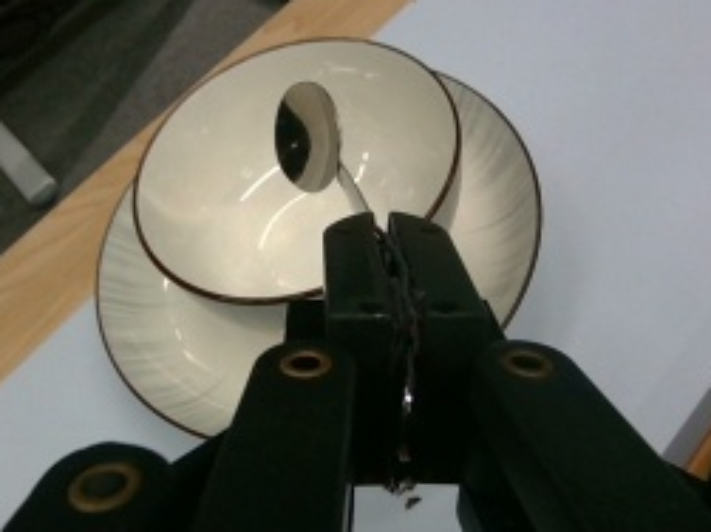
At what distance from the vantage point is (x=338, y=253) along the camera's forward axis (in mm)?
102

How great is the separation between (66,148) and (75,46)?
1.294 feet

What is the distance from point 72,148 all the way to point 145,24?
42.4cm

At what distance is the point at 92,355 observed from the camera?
0.893ft

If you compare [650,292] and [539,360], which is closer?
[539,360]

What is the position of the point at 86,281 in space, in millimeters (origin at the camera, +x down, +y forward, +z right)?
(8, 323, -144)

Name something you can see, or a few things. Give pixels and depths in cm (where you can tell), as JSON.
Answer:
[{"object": "white ceramic spoon", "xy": [301, 137]}, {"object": "bowl", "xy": [290, 191]}, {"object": "matching shallow plate", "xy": [179, 343], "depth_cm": 24.7}]

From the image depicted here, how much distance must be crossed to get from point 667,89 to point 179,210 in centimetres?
21.6

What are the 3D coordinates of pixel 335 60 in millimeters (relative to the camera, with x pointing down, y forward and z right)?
(-79, 233, -8)

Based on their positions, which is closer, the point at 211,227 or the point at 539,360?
the point at 539,360

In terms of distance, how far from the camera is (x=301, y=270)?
23.7cm

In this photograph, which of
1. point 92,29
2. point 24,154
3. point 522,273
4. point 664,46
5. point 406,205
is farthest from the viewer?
point 92,29

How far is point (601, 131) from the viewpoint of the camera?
10.65 inches

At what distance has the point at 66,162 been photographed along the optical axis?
53.30 inches

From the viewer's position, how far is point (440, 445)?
85 millimetres

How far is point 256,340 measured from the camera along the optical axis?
0.805 feet

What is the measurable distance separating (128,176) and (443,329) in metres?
0.319

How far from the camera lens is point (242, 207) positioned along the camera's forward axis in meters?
0.245
